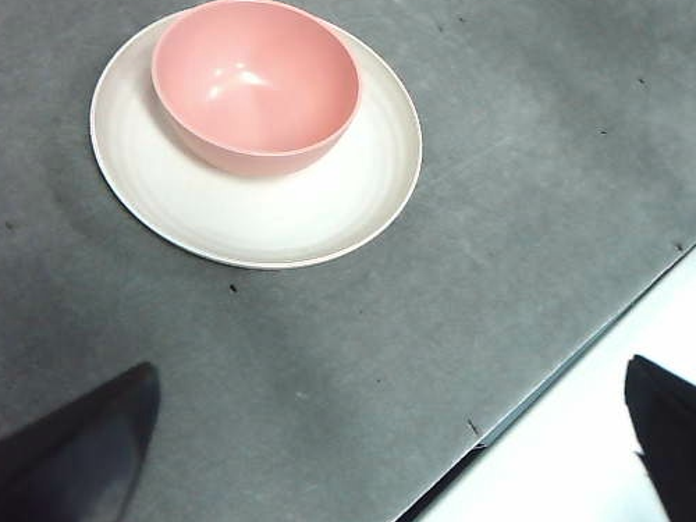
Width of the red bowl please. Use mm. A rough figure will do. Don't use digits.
one hundred nineteen millimetres

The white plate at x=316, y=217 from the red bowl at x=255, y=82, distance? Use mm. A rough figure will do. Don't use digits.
one hundred eight millimetres

